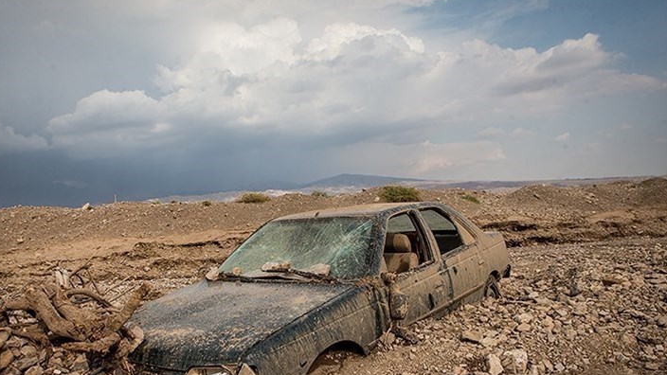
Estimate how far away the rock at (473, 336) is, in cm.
446.5
